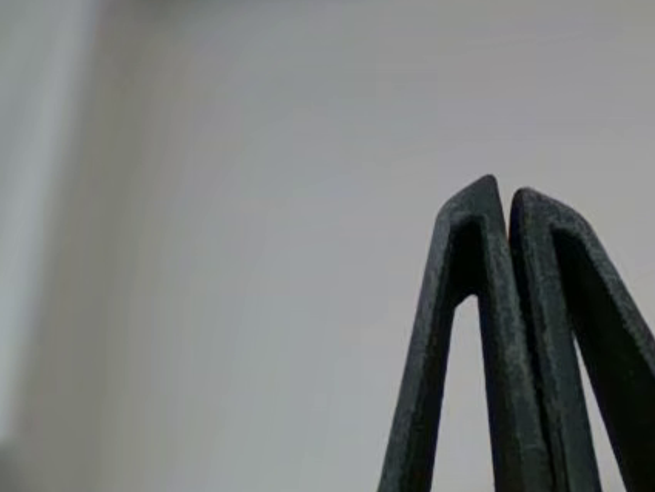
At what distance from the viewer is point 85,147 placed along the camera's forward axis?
343 millimetres

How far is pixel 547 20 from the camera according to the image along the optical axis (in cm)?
45.9

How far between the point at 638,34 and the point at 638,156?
0.318 ft

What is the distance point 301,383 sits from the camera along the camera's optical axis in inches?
11.84

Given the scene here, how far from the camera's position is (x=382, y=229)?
35.3 centimetres

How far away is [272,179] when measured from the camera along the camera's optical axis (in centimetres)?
38.5

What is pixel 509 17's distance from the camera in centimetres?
46.3

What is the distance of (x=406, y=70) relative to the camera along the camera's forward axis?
1.438 feet

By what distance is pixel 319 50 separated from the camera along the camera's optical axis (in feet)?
1.51

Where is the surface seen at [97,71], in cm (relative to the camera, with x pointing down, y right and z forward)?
(-6.5, -8.5, 38.5)

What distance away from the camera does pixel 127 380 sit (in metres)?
0.31

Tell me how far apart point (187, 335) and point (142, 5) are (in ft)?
0.76

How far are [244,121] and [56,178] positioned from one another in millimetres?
124

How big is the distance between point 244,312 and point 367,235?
53 millimetres

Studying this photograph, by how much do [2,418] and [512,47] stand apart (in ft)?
0.96

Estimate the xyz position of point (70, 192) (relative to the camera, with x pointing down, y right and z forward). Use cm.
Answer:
(-1.6, -7.8, 31.6)

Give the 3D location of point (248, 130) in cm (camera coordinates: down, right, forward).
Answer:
(-4.7, -3.1, 41.5)
